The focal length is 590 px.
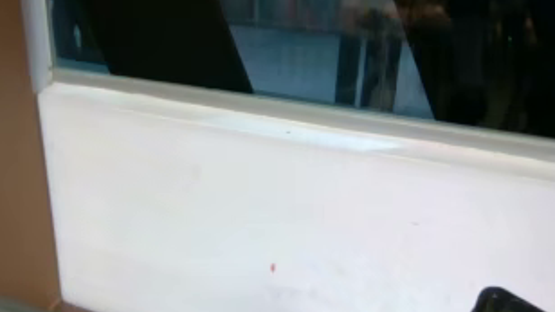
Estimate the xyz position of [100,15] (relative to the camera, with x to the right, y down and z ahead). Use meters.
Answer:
(-0.238, -0.189, 0.753)

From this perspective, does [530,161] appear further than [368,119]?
No

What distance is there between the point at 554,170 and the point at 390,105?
0.174 meters

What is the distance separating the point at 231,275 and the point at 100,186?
21.9cm

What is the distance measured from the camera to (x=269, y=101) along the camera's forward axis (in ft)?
2.357

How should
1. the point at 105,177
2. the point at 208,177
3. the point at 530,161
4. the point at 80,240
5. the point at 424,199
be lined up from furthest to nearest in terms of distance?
the point at 80,240 > the point at 105,177 > the point at 208,177 > the point at 424,199 > the point at 530,161

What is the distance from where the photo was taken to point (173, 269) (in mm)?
817

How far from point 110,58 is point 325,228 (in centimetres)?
36.1

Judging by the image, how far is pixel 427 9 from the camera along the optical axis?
2.082 feet

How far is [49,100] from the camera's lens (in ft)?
2.537

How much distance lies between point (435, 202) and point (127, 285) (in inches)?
18.04

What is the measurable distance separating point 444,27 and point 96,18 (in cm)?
43.7

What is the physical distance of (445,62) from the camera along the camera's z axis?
2.134 feet

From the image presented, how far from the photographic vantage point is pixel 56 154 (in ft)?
2.648

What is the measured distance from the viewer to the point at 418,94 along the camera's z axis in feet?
2.208

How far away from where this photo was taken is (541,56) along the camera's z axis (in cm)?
62.2

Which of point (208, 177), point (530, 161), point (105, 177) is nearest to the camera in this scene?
point (530, 161)

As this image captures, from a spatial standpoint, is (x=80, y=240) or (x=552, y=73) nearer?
(x=552, y=73)

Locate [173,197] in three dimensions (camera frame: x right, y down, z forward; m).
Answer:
(-0.139, 0.054, 0.771)

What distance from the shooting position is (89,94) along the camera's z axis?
75.6cm

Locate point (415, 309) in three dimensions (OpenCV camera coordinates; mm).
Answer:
(156, 176, 720)

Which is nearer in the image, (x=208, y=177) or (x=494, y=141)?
(x=494, y=141)

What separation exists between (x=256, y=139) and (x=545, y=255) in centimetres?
32.3
